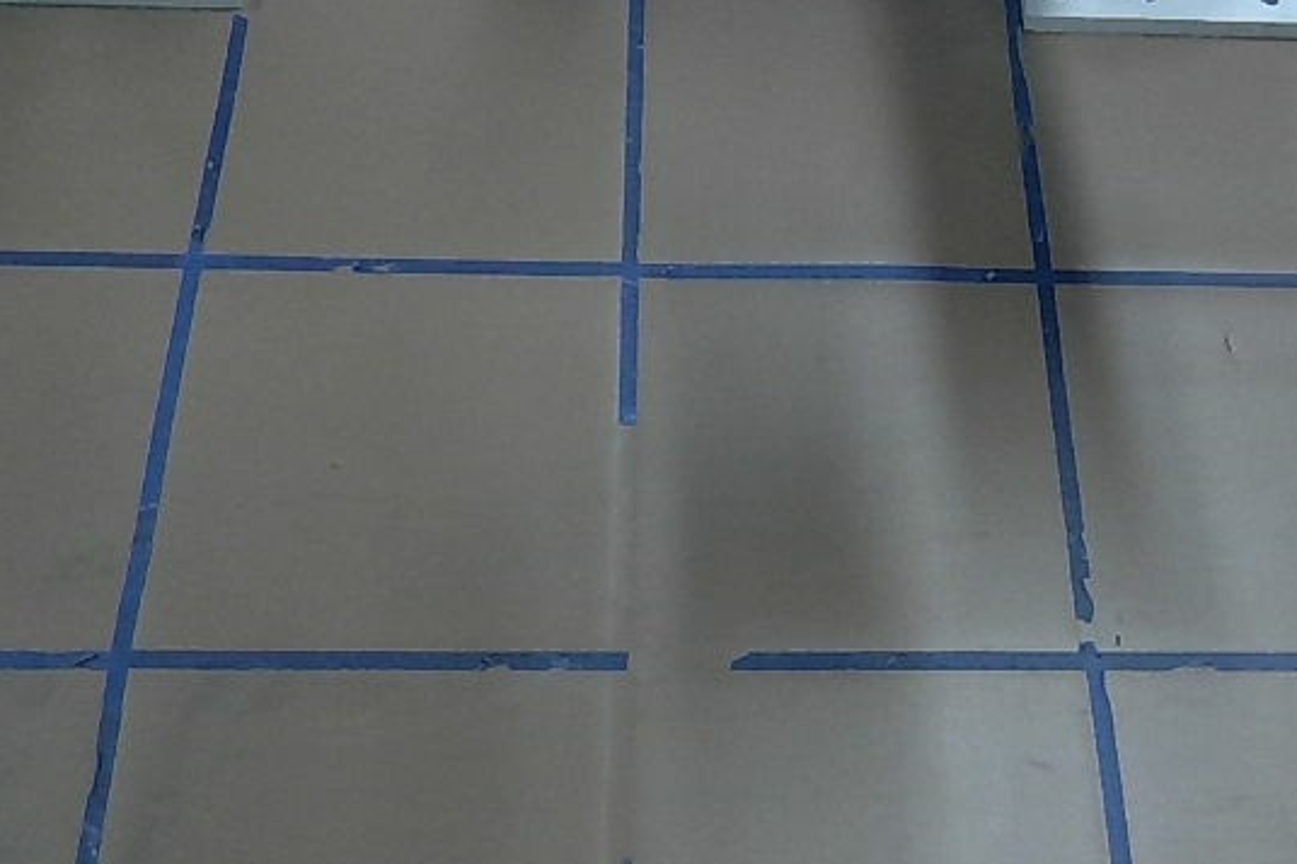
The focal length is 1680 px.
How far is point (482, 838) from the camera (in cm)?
80.1
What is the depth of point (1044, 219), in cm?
99.9
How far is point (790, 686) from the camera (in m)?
0.850
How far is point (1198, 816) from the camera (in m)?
0.827
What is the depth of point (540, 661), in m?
0.852
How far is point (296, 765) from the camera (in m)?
0.820
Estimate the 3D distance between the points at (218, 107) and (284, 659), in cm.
36.3
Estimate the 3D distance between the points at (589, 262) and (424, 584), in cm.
21.8
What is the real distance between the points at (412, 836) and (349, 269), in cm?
33.2
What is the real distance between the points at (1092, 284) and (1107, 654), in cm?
23.2
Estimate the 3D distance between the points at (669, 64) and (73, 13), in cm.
37.1
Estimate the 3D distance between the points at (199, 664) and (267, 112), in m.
0.357
